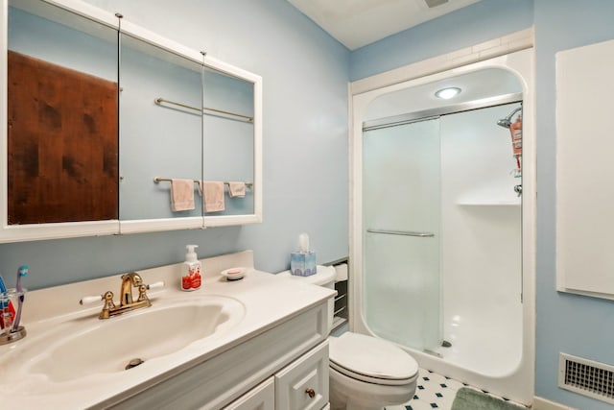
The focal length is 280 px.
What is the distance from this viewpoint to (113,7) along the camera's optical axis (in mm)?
919

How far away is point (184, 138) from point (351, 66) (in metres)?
1.55

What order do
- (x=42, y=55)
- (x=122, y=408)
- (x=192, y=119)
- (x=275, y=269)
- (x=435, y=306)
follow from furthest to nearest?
(x=435, y=306) > (x=275, y=269) > (x=192, y=119) > (x=42, y=55) > (x=122, y=408)

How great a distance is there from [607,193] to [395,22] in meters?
1.47

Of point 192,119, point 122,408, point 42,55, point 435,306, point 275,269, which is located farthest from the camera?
point 435,306

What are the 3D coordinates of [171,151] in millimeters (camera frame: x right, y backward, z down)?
(-509, -1035, -201)

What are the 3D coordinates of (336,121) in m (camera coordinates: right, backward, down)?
(0.21, -1.97, -0.60)

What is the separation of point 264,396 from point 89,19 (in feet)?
3.97

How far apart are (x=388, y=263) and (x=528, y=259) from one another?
880 millimetres

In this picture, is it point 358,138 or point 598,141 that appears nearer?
point 598,141

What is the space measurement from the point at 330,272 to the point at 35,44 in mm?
1443

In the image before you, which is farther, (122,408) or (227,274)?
(227,274)

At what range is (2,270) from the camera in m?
0.74

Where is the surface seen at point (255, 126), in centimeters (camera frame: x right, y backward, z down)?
(-24, -127, -36)

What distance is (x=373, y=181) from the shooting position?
84.5 inches

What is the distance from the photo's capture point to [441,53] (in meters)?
1.72

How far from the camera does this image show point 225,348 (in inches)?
26.1

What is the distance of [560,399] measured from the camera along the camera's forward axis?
4.51ft

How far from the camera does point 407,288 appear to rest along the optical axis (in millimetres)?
2090

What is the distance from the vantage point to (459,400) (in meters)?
1.54

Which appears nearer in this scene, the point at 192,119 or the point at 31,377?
the point at 31,377

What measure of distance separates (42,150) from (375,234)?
1.93m

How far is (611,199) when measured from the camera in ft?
4.06
